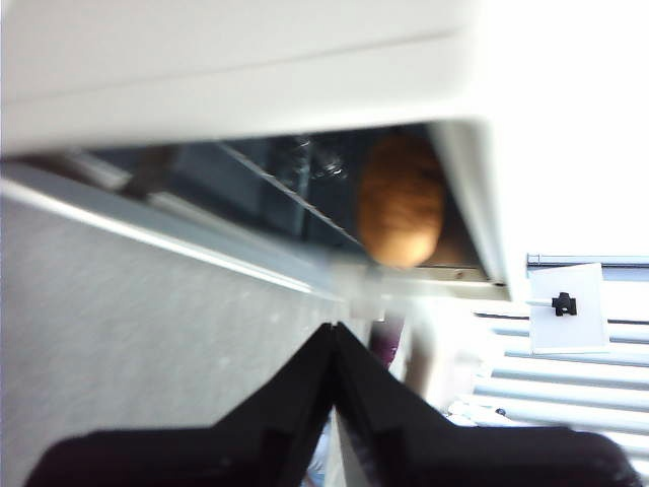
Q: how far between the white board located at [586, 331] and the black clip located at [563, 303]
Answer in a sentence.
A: The vector from the white board located at [586, 331] to the black clip located at [563, 303] has a length of 95 millimeters.
